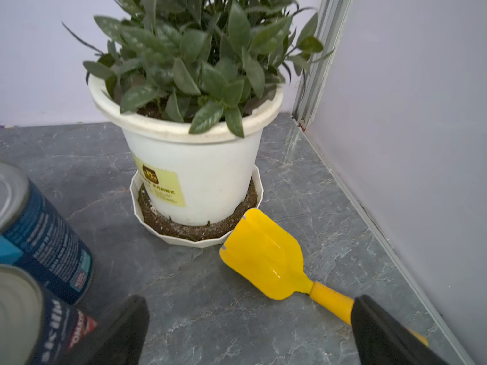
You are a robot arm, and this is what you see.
**Question:** Forward distance along the approach axis, fingertips to the yellow trowel at (x=263, y=256)?
A) 0.116 m
B) 0.056 m
**Answer:** A

**Question:** Which way must you shift to be aligned with the potted plant at (x=201, y=186): left or right?
A) right
B) left
**Answer:** B

**Question:** What is the forward (approach-axis) distance from the jaw tips to the potted plant at (x=201, y=186)?
A) 0.015 m
B) 0.030 m
C) 0.060 m
D) 0.120 m
**Answer:** D

**Question:** The dark-labelled can at (x=5, y=319), relative to the gripper: left side or right side?
A) right
B) left
**Answer:** B

